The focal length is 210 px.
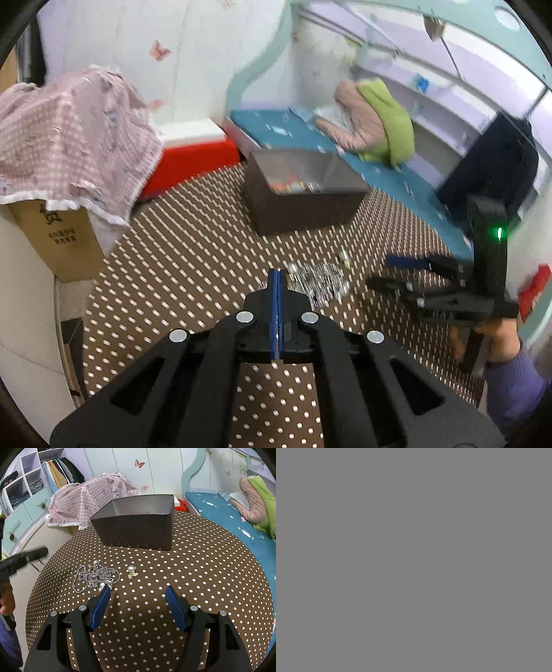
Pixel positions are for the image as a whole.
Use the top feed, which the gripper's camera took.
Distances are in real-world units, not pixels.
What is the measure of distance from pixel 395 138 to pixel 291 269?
1.32 m

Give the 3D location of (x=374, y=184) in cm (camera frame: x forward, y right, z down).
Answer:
(104.8, 53.0, -20.2)

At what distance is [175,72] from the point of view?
0.94m

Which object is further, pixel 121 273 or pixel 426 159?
pixel 426 159

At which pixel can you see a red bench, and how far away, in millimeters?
(193, 162), 1108 millimeters

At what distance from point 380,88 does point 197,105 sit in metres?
1.24

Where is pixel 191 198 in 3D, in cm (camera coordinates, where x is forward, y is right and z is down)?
(26.3, -11.2, -3.0)

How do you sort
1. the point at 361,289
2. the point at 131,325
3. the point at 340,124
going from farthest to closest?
1. the point at 340,124
2. the point at 361,289
3. the point at 131,325

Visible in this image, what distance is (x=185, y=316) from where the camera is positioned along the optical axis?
0.16m

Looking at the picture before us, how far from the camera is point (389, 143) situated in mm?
1150

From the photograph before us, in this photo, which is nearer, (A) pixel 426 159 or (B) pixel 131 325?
(B) pixel 131 325

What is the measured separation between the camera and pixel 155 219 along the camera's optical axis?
0.739ft

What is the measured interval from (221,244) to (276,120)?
133.9 cm

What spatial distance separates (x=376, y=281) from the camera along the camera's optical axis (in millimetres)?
192

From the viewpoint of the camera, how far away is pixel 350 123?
4.073 ft

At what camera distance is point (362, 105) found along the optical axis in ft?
3.73

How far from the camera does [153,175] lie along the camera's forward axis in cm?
100.0

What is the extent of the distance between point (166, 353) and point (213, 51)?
1462 mm
